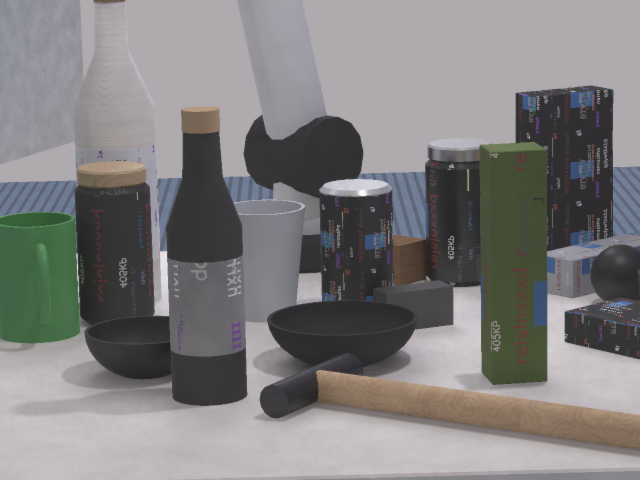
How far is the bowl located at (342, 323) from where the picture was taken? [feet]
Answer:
6.3 feet
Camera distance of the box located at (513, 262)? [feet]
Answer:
5.8 feet
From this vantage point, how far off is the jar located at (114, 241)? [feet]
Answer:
6.5 feet
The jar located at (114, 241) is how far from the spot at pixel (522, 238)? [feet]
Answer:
1.3 feet
